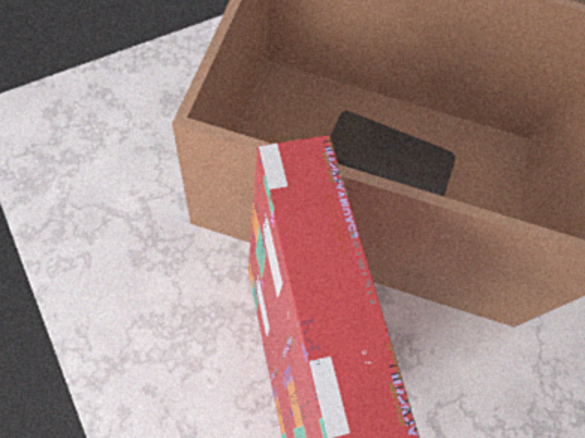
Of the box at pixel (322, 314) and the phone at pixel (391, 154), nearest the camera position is the box.
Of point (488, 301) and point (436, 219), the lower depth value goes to point (436, 219).
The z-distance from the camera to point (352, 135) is 70 cm.
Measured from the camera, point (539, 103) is 66 cm away.
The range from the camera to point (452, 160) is 70 cm.
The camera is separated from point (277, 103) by 71 cm.
